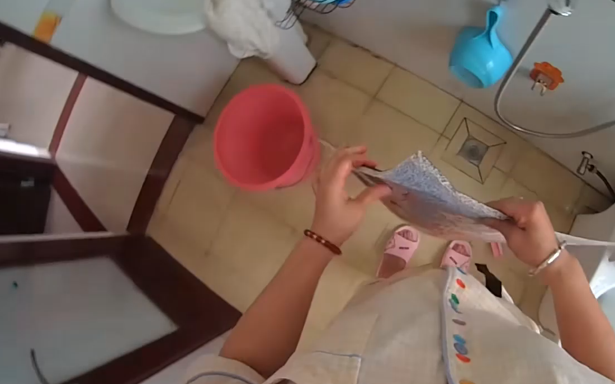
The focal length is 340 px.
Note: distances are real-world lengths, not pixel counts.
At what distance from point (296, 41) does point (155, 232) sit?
1.227 meters

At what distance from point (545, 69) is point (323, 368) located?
859 mm

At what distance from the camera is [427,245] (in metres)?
1.230

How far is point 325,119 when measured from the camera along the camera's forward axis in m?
1.513

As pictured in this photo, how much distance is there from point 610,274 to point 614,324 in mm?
721

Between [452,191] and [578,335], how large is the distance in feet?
0.776

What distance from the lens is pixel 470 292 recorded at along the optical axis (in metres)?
0.314

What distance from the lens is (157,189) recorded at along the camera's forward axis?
1.761m

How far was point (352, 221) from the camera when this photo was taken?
42.7cm

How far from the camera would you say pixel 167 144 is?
5.605 ft

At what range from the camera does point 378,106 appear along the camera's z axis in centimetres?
138.0

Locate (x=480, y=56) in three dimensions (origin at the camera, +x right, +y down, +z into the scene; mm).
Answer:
(406, -345, 724)

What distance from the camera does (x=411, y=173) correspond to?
350mm

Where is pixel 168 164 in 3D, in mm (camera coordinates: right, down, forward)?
(-756, -150, 1729)

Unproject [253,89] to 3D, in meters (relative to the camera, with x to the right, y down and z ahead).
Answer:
(-0.196, -0.345, 1.133)

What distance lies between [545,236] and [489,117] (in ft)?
3.344

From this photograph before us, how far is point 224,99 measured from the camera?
1.607 m
